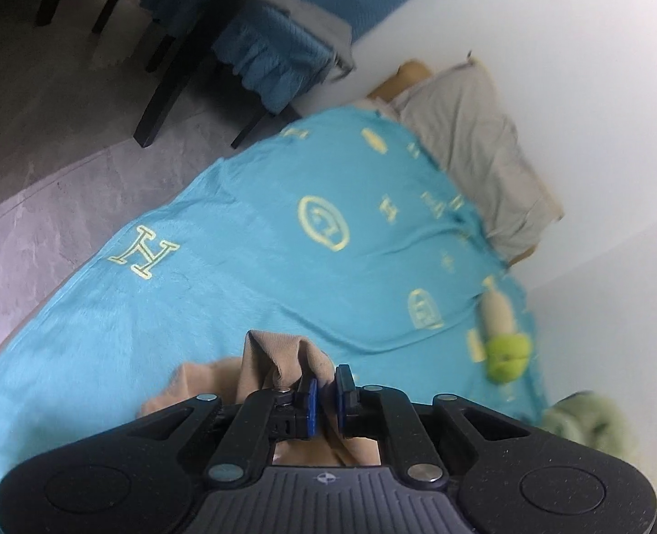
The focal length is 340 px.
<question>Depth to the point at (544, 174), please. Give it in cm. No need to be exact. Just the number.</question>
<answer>110</answer>
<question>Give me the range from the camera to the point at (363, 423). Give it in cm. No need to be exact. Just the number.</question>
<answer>10</answer>
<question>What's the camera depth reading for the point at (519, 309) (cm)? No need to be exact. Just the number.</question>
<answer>105</answer>
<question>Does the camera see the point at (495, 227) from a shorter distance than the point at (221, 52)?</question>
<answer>No.</answer>
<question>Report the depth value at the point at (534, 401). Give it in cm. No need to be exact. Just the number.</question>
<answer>76</answer>
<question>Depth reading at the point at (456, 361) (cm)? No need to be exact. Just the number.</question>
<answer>49</answer>
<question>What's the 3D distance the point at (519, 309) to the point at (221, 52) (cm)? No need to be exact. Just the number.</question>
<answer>128</answer>
